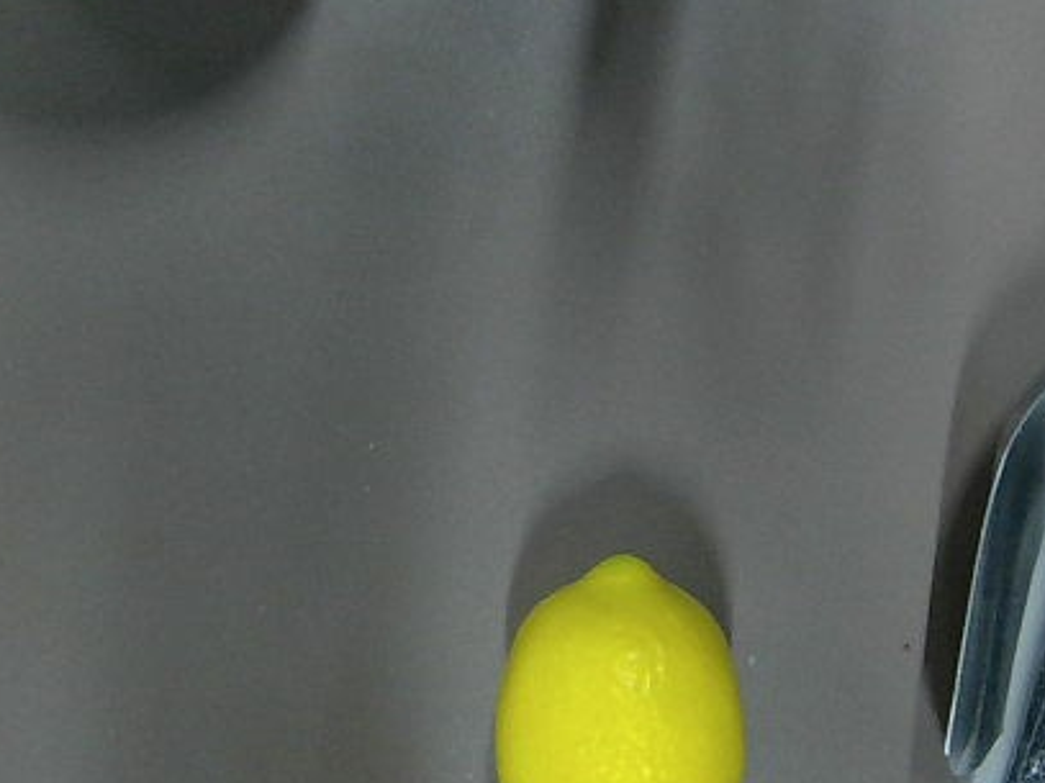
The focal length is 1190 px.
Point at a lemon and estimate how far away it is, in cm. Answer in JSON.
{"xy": [620, 707], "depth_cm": 28.2}
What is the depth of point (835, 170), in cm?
35.0
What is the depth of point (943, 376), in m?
0.35
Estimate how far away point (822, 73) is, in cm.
35.0
